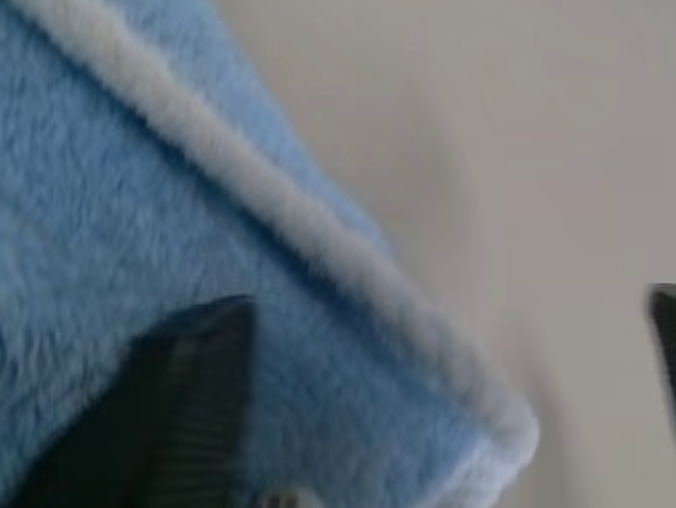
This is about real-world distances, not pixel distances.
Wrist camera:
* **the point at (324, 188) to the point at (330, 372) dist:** 3.0 centimeters
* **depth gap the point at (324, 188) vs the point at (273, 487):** 2.3 centimeters
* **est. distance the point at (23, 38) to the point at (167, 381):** 5.1 centimeters
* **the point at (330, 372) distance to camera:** 10.5 centimeters
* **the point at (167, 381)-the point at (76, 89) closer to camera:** The point at (167, 381)
